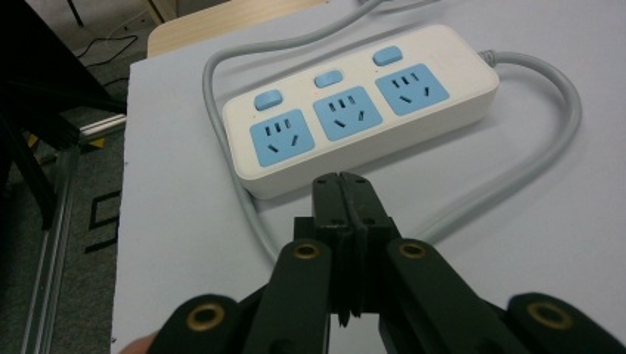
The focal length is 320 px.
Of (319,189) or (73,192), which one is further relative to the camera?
(73,192)

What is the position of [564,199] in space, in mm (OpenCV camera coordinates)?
(140, 13, 175)

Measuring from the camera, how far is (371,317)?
0.530 ft

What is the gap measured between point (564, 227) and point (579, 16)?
0.588 ft

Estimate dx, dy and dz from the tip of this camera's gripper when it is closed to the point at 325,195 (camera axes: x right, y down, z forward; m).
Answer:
(-0.006, -0.001, -0.015)

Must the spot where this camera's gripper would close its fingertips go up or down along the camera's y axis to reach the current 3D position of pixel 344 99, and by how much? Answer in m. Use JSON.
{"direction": "up", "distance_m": 0.055}

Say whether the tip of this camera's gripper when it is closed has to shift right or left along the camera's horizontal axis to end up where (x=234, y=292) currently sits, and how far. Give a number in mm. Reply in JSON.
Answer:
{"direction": "left", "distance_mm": 54}

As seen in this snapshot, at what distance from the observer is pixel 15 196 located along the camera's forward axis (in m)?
1.151

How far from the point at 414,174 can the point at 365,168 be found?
3.0 cm

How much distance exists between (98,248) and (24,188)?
18.28 inches

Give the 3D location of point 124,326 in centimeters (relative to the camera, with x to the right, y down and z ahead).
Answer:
(-10.5, 8.5, 17.9)

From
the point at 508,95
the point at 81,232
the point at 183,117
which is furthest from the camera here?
the point at 81,232

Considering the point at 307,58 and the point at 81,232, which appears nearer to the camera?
the point at 307,58

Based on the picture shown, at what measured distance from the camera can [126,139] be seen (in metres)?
0.257

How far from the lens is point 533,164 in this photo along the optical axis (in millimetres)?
182

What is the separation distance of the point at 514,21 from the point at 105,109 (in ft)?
4.325

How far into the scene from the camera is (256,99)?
0.209 metres

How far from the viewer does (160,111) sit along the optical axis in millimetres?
267

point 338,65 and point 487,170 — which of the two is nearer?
point 487,170

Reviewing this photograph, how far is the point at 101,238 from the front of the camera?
3.304 feet

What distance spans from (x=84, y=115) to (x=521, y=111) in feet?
5.068

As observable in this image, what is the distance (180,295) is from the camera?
18.3 cm

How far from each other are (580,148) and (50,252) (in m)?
1.291

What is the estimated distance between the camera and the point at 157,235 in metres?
0.206

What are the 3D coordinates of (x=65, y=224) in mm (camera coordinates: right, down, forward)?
(-814, 160, 1050)

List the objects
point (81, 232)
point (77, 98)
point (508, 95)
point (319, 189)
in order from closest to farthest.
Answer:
point (319, 189)
point (508, 95)
point (81, 232)
point (77, 98)

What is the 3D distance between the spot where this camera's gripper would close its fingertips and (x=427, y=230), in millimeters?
85
